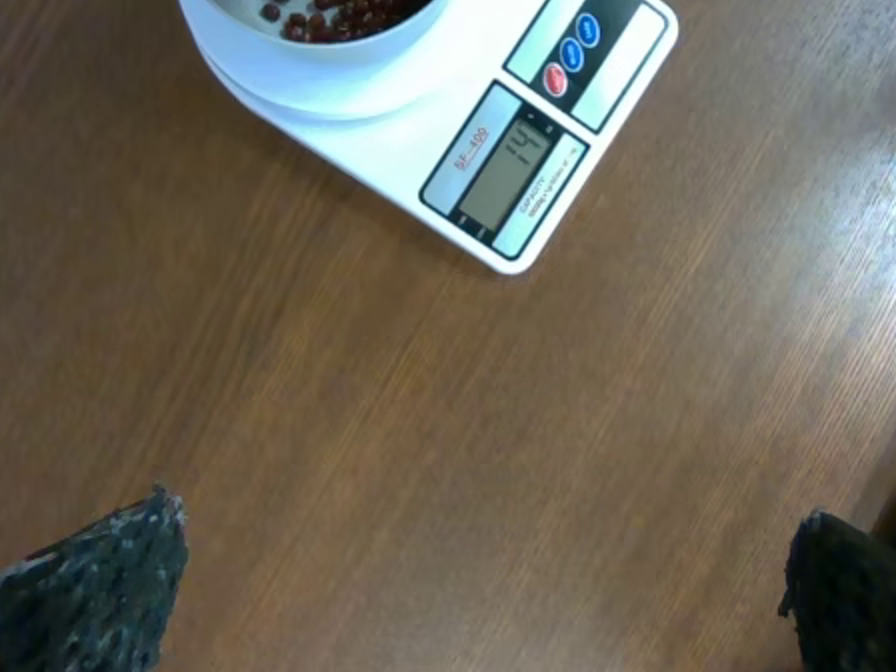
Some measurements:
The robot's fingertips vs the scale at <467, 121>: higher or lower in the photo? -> lower
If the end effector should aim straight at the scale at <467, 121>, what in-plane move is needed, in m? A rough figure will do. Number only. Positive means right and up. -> [-0.01, 0.02]
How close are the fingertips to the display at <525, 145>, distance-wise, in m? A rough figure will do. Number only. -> 0.24
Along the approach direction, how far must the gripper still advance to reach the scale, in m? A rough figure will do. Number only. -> 0.24
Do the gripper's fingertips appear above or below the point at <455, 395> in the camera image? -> below
